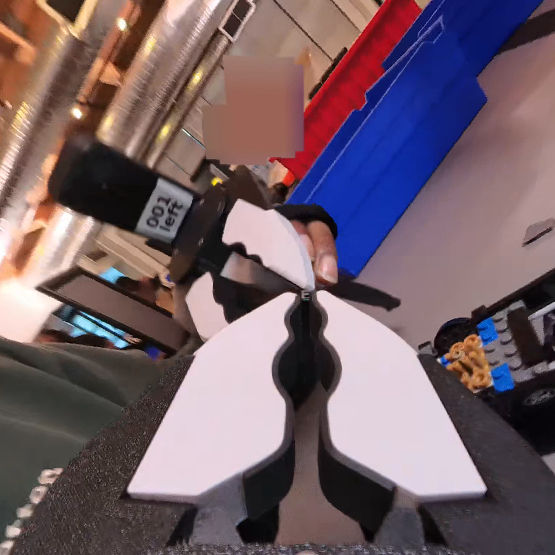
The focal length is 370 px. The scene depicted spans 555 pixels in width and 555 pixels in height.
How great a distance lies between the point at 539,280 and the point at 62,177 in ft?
0.830

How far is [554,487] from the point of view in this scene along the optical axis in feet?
0.185

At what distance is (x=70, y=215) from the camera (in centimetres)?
527.5

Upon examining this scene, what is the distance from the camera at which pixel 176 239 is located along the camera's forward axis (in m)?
0.282

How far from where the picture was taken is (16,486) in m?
0.252

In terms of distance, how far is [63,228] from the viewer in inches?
209.19

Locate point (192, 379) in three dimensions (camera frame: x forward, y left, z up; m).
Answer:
(0.088, 0.020, -0.025)

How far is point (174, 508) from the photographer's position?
0.194ft

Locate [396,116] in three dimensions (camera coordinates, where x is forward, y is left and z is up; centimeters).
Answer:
(41.6, -13.2, 17.0)

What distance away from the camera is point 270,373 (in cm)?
8.8

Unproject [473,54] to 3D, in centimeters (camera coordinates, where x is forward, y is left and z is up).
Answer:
(52.3, -27.2, 29.9)

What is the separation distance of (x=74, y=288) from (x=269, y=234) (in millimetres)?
778

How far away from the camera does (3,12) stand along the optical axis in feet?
12.329

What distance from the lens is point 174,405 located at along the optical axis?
8.0cm
